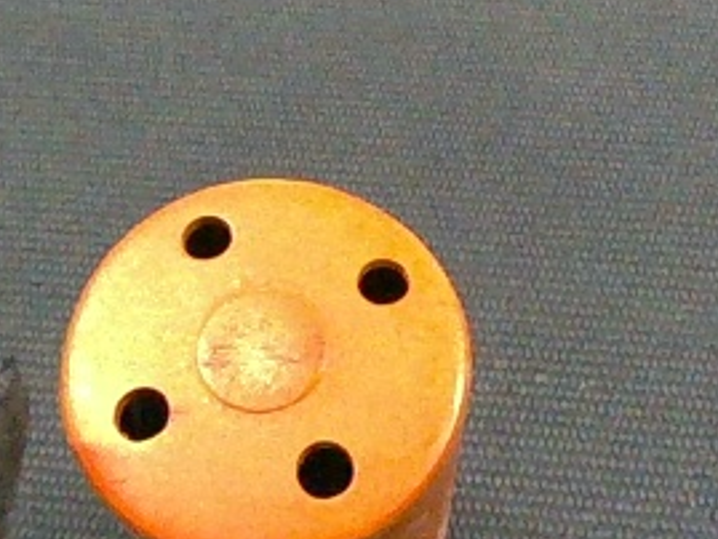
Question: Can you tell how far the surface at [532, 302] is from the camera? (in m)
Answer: 0.210 meters or so.

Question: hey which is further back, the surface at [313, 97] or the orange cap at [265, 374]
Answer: The surface at [313, 97].

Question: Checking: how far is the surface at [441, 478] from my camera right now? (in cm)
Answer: Its depth is about 11.5 centimeters.

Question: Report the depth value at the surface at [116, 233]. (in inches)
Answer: That's 8.7 inches.

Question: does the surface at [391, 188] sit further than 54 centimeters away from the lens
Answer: No

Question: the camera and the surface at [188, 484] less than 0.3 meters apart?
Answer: Yes

